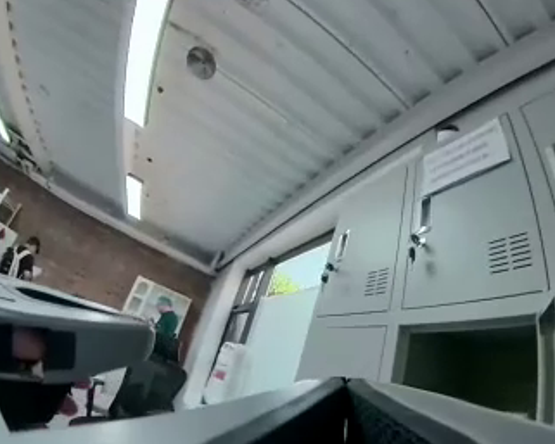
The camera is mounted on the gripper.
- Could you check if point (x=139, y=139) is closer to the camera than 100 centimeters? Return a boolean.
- False
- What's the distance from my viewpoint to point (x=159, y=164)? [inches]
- Approx. 119.9 inches
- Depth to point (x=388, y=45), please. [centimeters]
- Approx. 125.4 centimeters
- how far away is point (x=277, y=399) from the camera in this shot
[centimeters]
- Approx. 8.0 centimeters
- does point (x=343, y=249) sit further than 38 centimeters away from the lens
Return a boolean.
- True
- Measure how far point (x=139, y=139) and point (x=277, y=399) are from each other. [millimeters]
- Approx. 3221 millimeters
